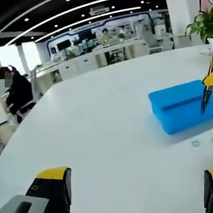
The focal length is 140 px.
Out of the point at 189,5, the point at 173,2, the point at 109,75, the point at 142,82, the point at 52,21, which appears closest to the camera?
the point at 142,82

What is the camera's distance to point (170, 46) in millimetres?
2916

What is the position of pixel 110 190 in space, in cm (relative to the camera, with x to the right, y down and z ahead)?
(0.0, 14.4, 21.4)

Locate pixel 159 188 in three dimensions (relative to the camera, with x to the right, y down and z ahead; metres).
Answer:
(0.076, 0.131, 0.185)

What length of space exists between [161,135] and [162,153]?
0.05 m

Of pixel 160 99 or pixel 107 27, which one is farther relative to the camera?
pixel 107 27

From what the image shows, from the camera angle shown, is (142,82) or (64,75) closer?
(142,82)

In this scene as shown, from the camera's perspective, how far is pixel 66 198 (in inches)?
2.95

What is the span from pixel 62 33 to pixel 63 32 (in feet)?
0.26

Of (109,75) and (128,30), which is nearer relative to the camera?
(109,75)

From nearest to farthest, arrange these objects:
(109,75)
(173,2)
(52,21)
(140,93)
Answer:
1. (140,93)
2. (109,75)
3. (173,2)
4. (52,21)

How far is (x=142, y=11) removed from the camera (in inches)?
179.00

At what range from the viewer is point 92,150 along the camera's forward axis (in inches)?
12.64

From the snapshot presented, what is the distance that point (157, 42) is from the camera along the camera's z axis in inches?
93.69

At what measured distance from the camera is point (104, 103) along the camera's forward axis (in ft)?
1.72

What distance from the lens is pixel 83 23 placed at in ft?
16.15

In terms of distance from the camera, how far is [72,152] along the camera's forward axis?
33.5cm

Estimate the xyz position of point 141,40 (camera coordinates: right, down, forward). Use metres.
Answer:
(0.641, -1.300, 2.511)

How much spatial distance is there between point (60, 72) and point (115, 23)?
3468mm

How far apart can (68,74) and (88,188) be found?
270.2 centimetres

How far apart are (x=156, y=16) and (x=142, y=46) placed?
3119 mm

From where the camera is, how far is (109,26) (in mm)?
4847

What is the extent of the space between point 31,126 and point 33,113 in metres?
0.15
